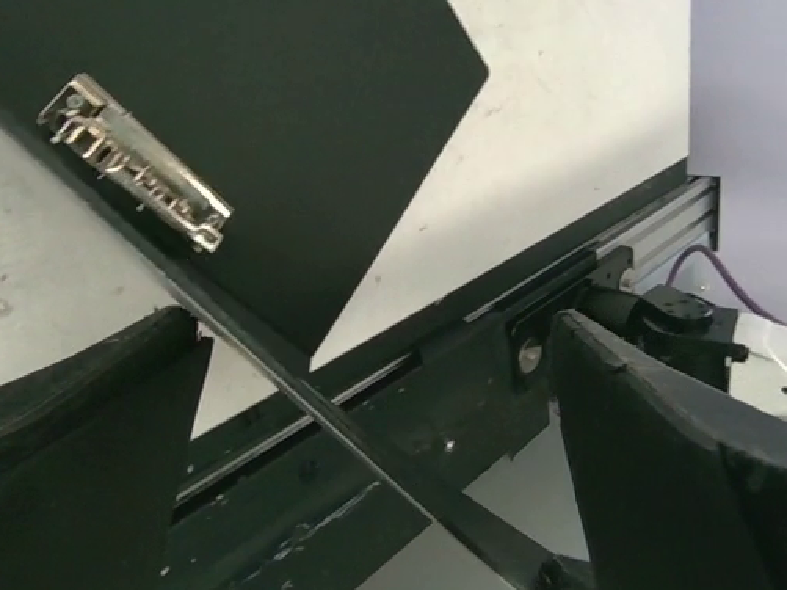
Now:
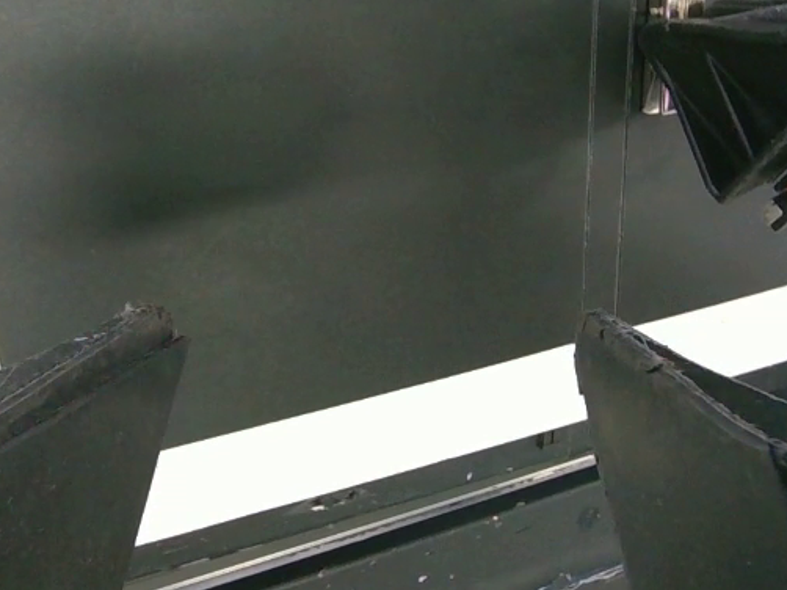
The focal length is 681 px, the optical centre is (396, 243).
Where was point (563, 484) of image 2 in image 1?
[279, 450]
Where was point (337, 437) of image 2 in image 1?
hidden
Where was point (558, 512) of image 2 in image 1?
[280, 474]
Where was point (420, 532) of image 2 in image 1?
hidden
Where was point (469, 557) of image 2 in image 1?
[206, 538]
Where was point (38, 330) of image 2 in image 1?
out of view
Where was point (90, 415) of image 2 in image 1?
on the gripper
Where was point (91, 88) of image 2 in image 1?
out of view
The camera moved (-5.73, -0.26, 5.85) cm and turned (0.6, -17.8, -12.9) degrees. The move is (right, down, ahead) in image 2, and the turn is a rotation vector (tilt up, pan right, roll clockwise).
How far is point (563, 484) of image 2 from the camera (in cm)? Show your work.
Same point in image 1: (279, 450)
Lens distortion: small
Without the rotation = (279, 450) rotated by (-0.6, 17.8, 12.9) degrees = (447, 447)
Disparity in x = 447 - 563 = -116 px
Pixels from centre = 447 - 396 = 51 px
Depth = (focal length * move right - pixels from centre * move ahead) / disparity = (681 * (-5.73) - 51 * 5.85) / (-116) = (-3902.13 - 298.35) / (-116) = -4200.48 / (-116) = 36.2 cm
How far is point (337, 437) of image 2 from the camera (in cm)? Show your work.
Same point in image 1: hidden, so can't triangulate
Depth by eye ~ 28.6 cm
